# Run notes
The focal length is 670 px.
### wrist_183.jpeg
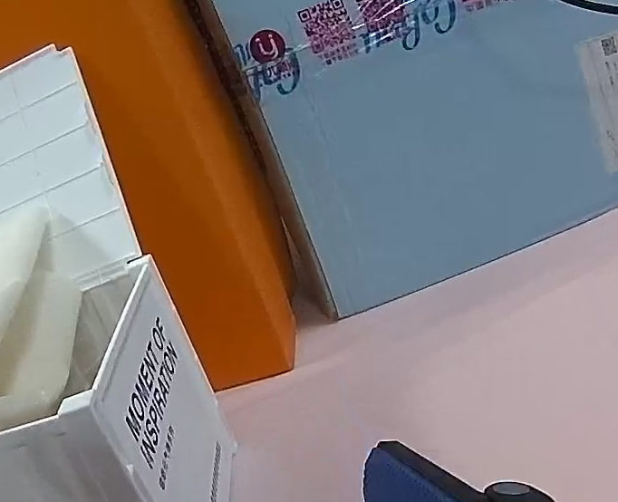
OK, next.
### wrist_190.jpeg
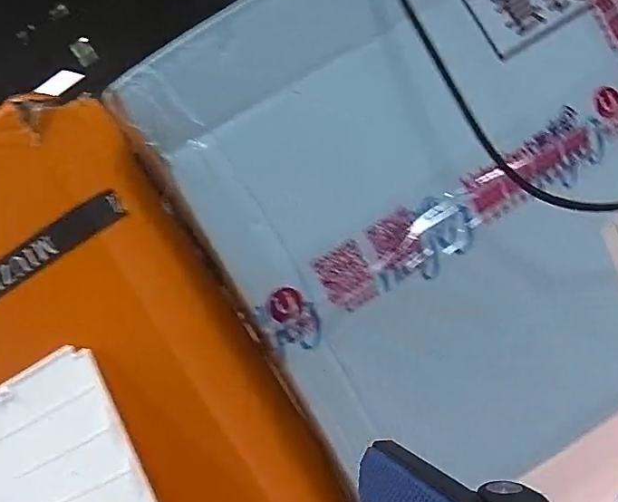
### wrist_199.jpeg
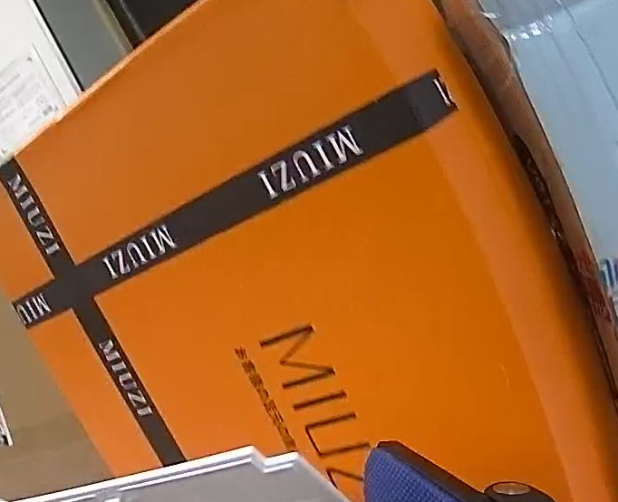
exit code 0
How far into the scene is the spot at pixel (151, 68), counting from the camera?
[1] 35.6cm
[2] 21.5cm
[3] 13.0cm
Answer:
2
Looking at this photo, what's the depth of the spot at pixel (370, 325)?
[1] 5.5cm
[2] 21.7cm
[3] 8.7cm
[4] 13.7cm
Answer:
2
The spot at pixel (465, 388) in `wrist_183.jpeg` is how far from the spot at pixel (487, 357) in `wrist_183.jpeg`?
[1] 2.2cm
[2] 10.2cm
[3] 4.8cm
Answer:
1
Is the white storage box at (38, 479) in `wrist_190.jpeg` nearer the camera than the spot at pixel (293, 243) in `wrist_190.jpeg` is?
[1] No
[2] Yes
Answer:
2
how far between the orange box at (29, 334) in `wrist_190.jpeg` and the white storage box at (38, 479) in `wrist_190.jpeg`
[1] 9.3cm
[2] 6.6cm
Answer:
2
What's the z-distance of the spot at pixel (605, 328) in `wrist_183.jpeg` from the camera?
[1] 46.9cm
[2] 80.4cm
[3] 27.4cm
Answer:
3
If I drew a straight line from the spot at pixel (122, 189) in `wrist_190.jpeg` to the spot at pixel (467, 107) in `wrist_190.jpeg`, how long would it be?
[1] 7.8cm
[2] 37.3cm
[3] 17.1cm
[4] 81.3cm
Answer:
3
